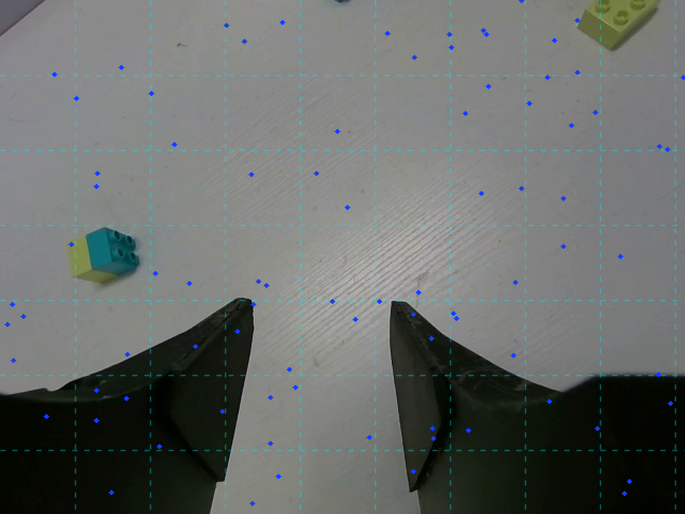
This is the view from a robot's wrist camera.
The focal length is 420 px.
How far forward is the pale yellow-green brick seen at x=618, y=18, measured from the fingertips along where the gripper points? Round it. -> Approx. 24 centimeters.
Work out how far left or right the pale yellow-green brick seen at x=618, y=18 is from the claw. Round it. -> Right by 21 centimeters.
